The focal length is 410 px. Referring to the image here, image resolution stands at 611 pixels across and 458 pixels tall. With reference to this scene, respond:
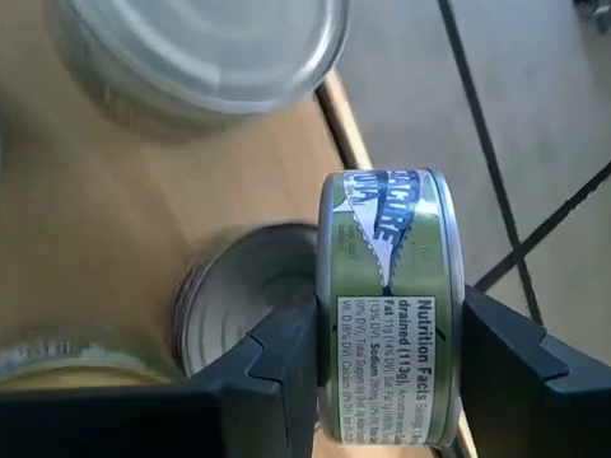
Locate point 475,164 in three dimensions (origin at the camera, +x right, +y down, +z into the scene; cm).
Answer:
(69.9, -26.5, 162.3)

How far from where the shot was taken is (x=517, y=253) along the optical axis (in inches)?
70.30

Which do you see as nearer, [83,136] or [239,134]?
[83,136]

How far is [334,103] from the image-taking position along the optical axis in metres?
0.222

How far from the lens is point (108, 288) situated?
166mm

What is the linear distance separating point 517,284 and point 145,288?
6.350 feet

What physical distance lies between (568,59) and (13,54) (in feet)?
8.228

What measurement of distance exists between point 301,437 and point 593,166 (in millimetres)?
2692

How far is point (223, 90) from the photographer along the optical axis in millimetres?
120

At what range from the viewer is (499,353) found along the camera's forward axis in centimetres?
6.8

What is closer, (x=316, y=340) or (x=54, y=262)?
(x=316, y=340)

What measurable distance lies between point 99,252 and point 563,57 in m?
2.456

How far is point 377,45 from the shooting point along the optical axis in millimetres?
1357

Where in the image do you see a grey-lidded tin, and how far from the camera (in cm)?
[248,305], 15.1 cm

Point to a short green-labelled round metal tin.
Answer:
(390, 305)

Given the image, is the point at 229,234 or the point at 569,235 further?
the point at 569,235

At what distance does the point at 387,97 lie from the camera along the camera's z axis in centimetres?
138.0

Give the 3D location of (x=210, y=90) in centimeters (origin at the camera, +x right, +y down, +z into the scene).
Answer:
(-2.6, -3.9, 11.8)

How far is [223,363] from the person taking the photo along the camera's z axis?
0.067 metres
